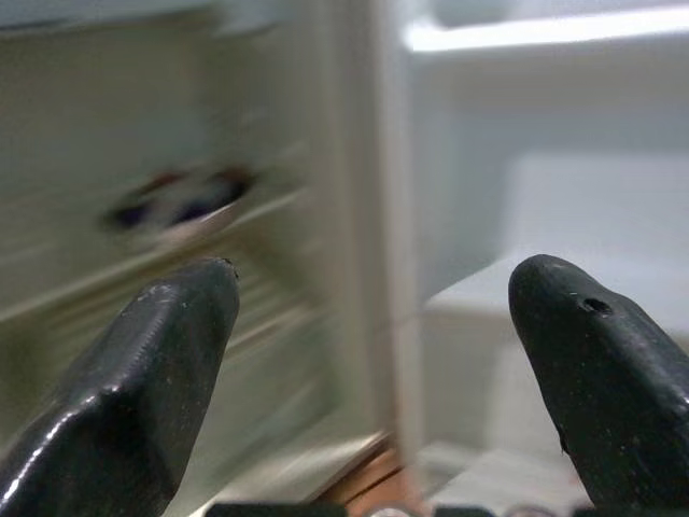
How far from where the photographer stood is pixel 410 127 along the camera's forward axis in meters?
0.273

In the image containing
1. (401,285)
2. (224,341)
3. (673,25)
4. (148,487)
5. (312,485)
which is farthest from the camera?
(312,485)

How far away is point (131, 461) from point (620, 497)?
7.3 cm

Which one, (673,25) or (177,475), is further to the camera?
(673,25)

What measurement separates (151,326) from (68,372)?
0.040 feet

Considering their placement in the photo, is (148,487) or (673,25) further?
(673,25)

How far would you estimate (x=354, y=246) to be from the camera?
1.322 ft

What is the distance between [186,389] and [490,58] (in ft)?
0.795

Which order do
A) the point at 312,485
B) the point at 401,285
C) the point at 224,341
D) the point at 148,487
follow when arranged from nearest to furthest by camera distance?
the point at 148,487, the point at 224,341, the point at 401,285, the point at 312,485

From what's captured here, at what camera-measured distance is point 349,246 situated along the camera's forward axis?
16.13 inches

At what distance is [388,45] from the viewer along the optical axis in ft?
0.811

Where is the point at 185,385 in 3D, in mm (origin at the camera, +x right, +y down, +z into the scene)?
(-27, 21, 73)

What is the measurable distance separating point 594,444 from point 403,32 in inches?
9.45

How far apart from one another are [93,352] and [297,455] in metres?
0.475

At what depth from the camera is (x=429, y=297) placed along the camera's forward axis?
36.2 cm

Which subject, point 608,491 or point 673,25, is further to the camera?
point 673,25

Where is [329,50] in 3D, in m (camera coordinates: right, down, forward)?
(-0.013, -0.160, 0.326)

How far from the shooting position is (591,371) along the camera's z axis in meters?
0.070

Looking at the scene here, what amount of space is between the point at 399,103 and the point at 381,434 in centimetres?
42.1

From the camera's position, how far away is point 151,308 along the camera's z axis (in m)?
0.071

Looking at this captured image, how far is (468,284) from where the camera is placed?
374 mm

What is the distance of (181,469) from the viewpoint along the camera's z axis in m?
0.076

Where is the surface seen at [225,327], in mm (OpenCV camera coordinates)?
(-27, 15, 95)
